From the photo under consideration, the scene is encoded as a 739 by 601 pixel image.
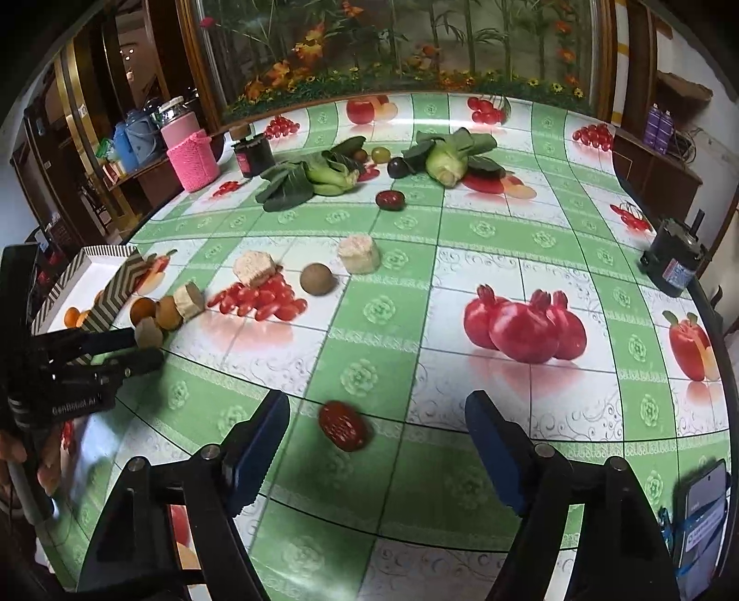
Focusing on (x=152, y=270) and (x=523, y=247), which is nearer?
(x=523, y=247)

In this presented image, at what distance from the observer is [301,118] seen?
0.425m

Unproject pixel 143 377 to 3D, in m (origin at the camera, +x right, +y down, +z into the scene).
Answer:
(-0.191, 0.048, 0.171)

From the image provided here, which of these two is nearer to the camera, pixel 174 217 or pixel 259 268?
pixel 259 268

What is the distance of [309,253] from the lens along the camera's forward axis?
0.230 metres

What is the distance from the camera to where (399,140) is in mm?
388

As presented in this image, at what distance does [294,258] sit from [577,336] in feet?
0.736

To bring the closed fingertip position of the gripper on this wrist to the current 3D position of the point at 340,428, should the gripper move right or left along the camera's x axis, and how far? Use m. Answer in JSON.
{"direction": "left", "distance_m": 0.018}

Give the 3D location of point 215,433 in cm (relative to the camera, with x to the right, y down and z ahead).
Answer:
(-9.8, 7.0, 14.2)

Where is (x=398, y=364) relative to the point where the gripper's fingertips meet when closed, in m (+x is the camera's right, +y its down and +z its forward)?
(0.011, -0.010, 0.031)

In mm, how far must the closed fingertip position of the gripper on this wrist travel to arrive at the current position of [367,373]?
31

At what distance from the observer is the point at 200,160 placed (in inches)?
14.52

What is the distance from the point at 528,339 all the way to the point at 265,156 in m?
0.429

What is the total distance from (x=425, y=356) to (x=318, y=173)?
230 mm

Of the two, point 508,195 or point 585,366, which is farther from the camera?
point 508,195

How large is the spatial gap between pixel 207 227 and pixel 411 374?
1.005 feet

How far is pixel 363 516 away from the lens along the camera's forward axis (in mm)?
111

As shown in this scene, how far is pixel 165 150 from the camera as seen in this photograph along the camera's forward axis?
1034mm

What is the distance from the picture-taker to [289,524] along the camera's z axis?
10.9cm

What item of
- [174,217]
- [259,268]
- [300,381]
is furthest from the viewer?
[174,217]

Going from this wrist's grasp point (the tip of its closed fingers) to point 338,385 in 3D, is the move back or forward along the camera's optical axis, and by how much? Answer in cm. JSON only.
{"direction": "forward", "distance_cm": 2.7}

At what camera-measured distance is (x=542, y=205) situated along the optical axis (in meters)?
0.252

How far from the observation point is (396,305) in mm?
187

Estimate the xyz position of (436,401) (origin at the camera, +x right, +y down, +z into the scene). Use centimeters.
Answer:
(3.1, 4.4, 14.4)

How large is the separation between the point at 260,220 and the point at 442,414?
26.5 cm

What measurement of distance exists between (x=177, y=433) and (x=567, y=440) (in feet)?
0.774

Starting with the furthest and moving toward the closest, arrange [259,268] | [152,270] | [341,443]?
[152,270] → [259,268] → [341,443]
